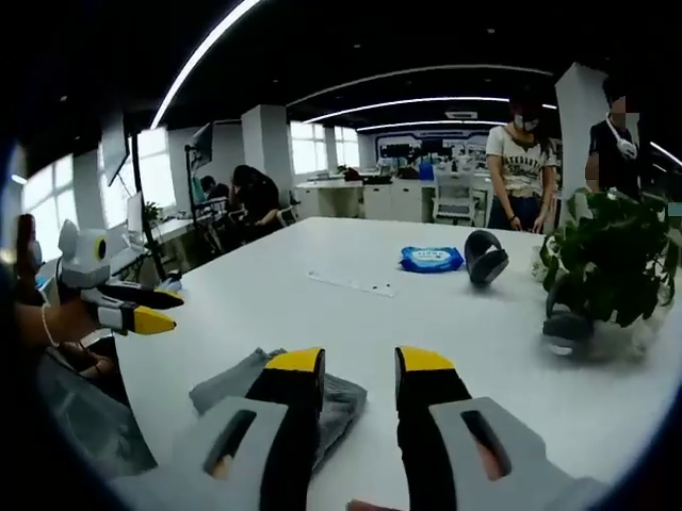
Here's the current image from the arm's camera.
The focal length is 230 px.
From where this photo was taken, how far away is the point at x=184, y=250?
222.7cm

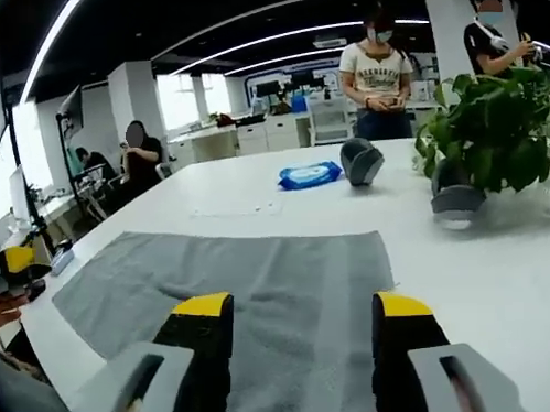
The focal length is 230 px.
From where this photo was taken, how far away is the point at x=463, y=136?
32.1cm

